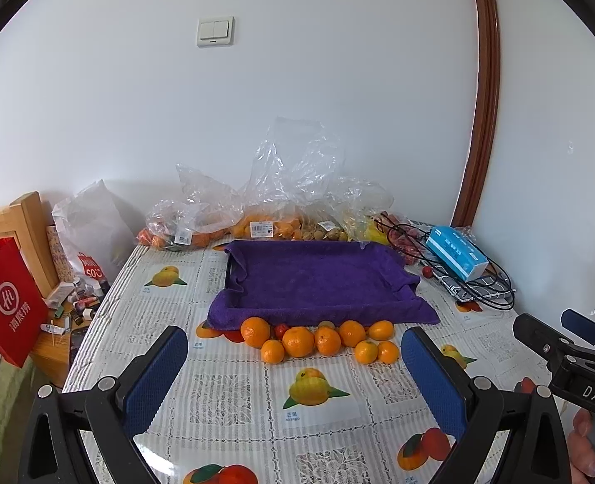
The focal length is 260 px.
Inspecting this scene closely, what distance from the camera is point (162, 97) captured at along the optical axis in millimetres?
509

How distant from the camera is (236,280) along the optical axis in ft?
1.446

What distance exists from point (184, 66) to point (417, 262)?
74.8cm

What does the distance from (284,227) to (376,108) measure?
0.404m

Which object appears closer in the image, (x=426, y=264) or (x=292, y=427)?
(x=292, y=427)

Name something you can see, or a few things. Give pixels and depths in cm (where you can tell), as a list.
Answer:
- small red fruit (279,331): 35.5 cm
- red paper bag (1,299)
- purple towel (316,282): 48.1 cm
- blue tissue box (456,252): 52.1 cm

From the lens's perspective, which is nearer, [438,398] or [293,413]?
[438,398]

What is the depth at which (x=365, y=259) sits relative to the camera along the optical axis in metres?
0.560

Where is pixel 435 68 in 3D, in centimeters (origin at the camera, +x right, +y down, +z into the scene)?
(39.7, -50.5, 53.4)

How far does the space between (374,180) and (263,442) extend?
66.9cm

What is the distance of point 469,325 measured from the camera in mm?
396

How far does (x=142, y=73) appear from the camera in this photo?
1.517 ft

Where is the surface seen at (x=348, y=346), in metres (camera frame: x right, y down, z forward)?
(0.077, 0.157, 0.358)

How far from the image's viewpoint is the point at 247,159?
2.059ft

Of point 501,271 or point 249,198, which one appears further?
point 501,271

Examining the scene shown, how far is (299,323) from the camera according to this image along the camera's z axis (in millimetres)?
375

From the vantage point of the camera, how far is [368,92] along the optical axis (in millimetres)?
568

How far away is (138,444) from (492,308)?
686mm
